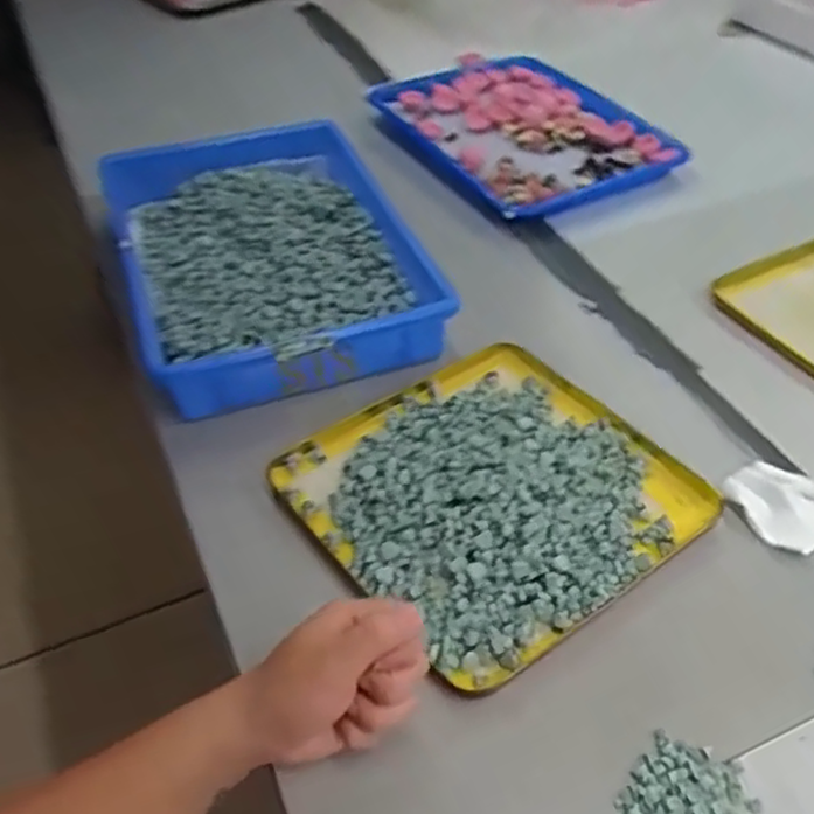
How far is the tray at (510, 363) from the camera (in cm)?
59.2
